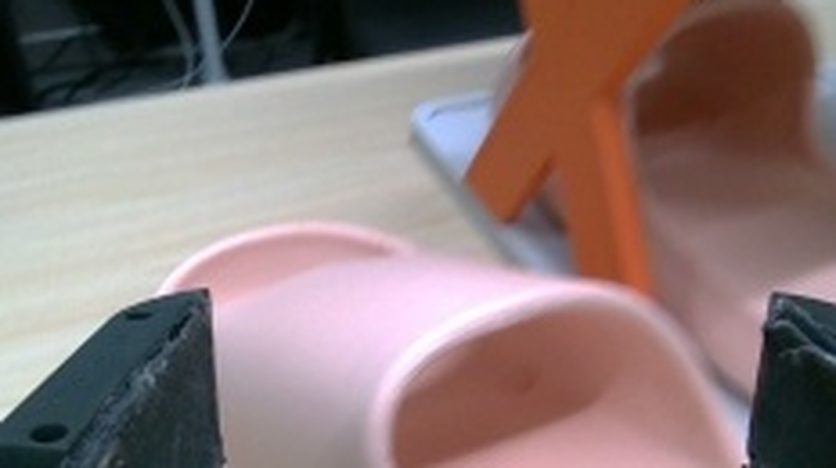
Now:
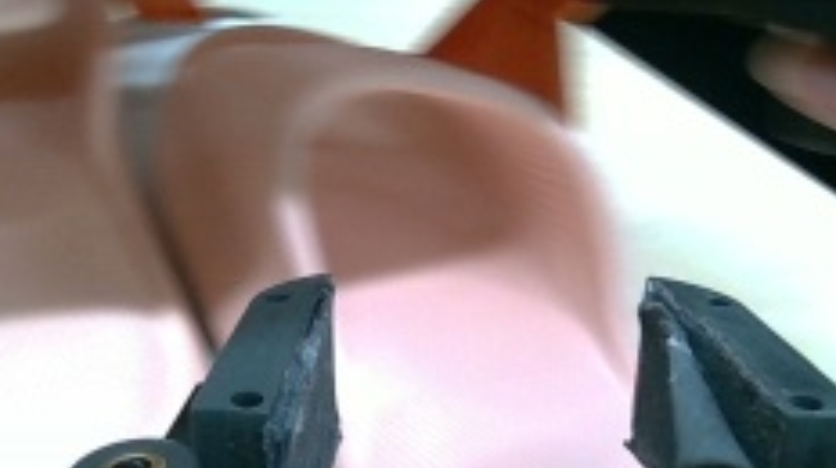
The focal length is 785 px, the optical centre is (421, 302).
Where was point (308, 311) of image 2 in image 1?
on the gripper
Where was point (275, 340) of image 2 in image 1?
on the gripper
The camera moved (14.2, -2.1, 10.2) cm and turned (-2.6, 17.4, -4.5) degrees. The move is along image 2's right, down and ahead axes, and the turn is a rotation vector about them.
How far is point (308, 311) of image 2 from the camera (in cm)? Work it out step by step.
Match in image 1: it moves with the camera, so can't triangulate
Depth by eye ≈ 9.5 cm
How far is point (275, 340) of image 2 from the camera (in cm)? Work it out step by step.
Match in image 1: it moves with the camera, so can't triangulate
Depth by eye ≈ 8.8 cm
